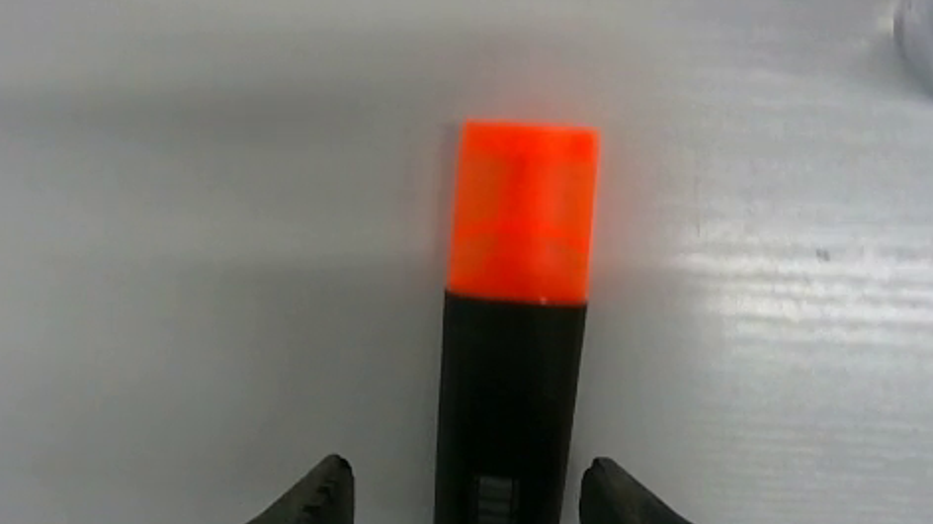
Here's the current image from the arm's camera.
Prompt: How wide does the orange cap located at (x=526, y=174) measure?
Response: I'd put it at 0.025 metres.

